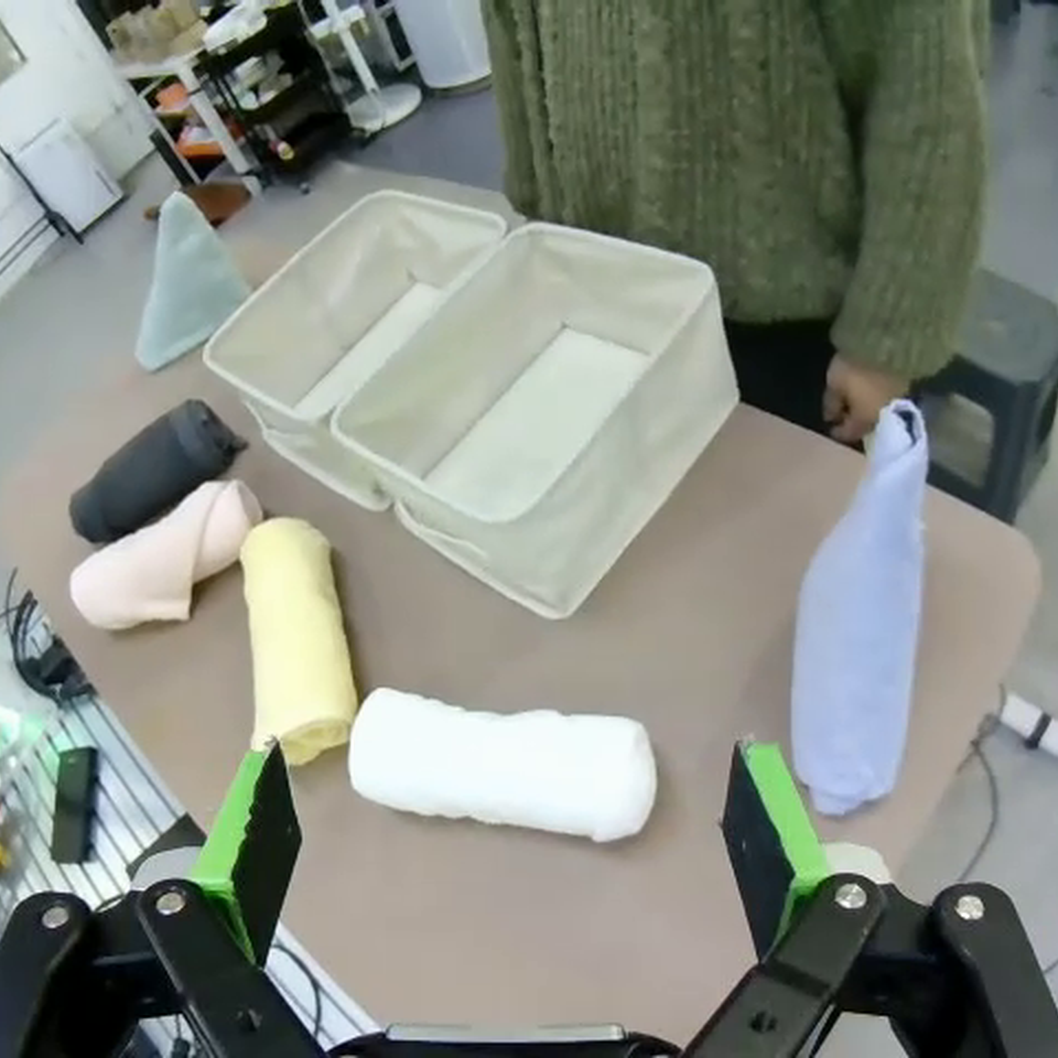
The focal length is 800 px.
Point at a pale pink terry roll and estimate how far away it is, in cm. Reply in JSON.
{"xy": [135, 583], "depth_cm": 73.9}
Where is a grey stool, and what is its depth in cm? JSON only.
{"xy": [1008, 369], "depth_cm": 114.5}
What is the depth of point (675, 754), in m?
0.559
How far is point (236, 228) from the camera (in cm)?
302.7
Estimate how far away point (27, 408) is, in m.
2.839
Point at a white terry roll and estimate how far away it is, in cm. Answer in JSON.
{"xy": [543, 770], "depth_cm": 51.0}
